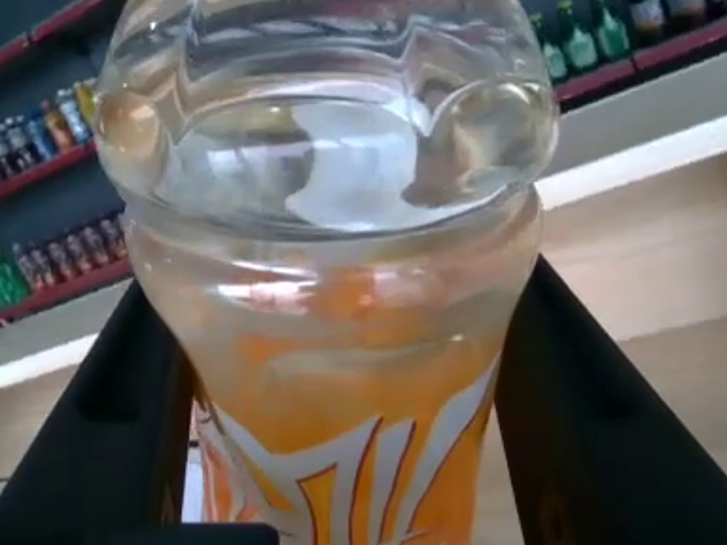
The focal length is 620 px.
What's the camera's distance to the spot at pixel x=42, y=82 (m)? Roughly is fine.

1.7 meters

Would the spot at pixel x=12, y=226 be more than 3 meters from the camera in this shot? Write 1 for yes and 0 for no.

0

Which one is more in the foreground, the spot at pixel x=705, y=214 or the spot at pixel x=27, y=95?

the spot at pixel x=705, y=214

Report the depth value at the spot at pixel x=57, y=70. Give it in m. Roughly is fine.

1.7 meters

